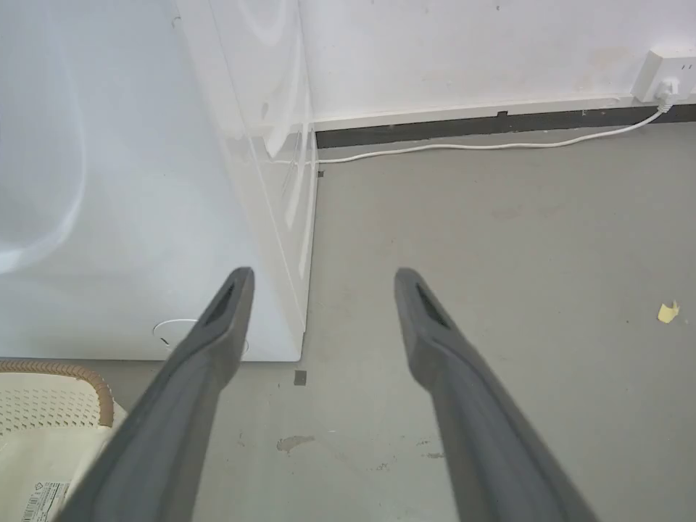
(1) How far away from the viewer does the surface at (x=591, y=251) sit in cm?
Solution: 58.8
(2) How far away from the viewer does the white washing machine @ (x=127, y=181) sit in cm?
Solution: 23.0
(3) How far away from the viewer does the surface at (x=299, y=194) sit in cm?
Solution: 51.0
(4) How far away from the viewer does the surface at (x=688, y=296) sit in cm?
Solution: 52.9
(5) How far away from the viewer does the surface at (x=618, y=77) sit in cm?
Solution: 70.8
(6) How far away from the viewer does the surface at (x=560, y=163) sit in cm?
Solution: 71.8
